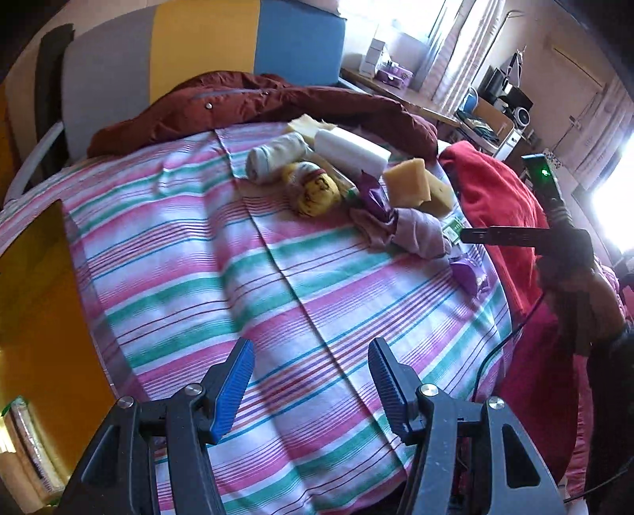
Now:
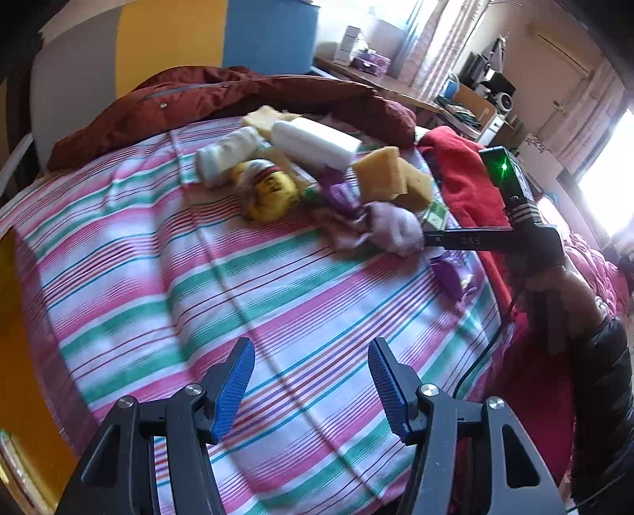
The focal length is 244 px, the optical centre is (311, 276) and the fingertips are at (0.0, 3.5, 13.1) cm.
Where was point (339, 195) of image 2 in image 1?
[374, 199]
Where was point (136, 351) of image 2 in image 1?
[190, 320]
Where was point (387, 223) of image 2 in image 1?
[411, 227]
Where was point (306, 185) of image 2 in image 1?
[348, 188]
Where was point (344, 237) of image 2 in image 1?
[376, 236]
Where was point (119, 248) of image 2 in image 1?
[171, 229]
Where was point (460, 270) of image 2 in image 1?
[476, 270]
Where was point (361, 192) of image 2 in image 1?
[390, 198]
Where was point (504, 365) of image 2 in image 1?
[514, 357]
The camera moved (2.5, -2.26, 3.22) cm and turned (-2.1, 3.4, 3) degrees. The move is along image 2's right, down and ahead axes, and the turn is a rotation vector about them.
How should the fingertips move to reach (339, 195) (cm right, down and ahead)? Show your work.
In image 1: (374, 199)
Lens distortion: too large to triangulate
Depth by eye ≈ 23.9 cm
Right of the camera ≈ 2.9 cm
Down from the camera ≈ -8.3 cm
Offset = (right, down, depth) − fingertips = (2.9, -8.3, 23.9) − (0.0, 3.5, 13.1) = (2.9, -11.8, 10.8) cm
Would closing now pinch that exact spot? no
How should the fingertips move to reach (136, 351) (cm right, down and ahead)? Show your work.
In image 1: (190, 320)
Lens distortion: too large to triangulate
Depth by eye ≈ 14.6 cm
Right of the camera ≈ -13.5 cm
Down from the camera ≈ 5.8 cm
Offset = (right, down, depth) − fingertips = (-13.5, 5.8, 14.6) − (0.0, 3.5, 13.1) = (-13.5, 2.3, 1.5) cm
Would closing now pinch that exact spot? no
